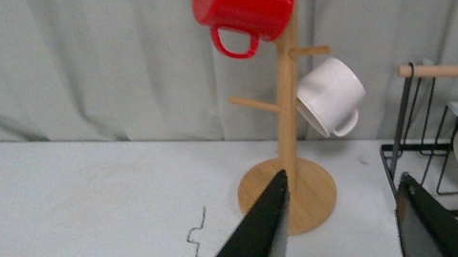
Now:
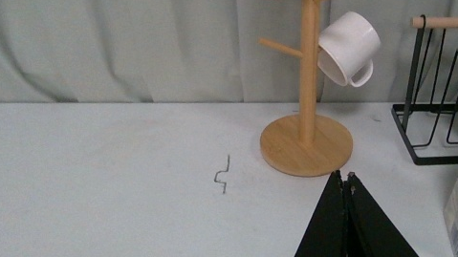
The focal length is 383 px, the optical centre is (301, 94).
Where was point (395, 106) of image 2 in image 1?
[383, 146]
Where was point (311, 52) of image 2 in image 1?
[288, 105]
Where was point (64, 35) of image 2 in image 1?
[28, 78]
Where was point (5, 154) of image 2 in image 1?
out of view
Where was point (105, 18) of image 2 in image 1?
[72, 60]
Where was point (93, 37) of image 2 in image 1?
[59, 80]
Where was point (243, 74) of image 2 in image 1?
[222, 116]
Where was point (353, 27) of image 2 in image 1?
[334, 77]
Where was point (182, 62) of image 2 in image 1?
[156, 104]
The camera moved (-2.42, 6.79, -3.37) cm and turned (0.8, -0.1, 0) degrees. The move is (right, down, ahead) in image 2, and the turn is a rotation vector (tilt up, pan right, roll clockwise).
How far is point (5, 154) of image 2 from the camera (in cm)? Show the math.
In image 1: out of view, so can't triangulate
Depth ≈ 50.5 cm
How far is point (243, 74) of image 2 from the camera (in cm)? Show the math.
In image 1: (222, 116)
Lens distortion: small
With the camera's turn undone = (222, 116) rotated by (-0.8, 0.1, 0) degrees = (223, 121)
Shift in y = 121 - 74 = 47 px
Pixels from centre = 121 - 94 = 27 px
Depth = (focal length * move down - pixels from centre * move ahead) / shift = (383 * 6.79 - 27 * (-3.37)) / 47 = (2600.57 - (-90.99)) / 47 = 2691.56 / 47 = 57.3 cm
